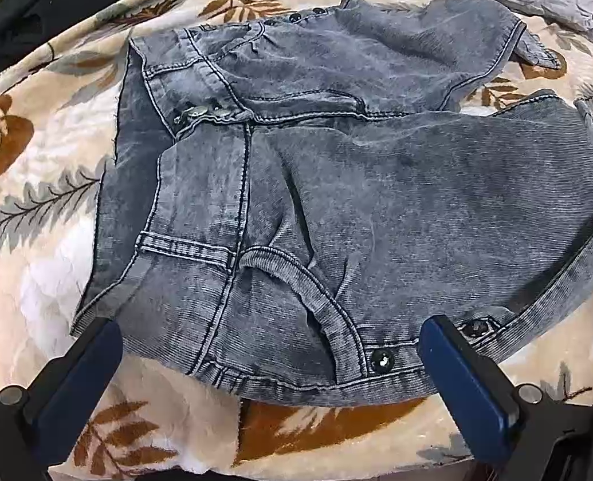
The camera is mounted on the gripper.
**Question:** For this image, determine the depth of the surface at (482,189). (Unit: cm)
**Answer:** 21.9 centimeters

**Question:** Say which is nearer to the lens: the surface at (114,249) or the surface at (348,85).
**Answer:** the surface at (114,249)

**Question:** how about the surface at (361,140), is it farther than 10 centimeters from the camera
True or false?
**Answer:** true

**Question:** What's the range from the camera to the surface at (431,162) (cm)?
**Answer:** 22.3 centimeters

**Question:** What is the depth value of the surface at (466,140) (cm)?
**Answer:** 22.3 centimeters

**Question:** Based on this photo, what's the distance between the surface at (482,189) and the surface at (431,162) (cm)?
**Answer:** 4.3 centimeters

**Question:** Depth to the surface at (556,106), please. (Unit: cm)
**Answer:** 19.7 centimeters

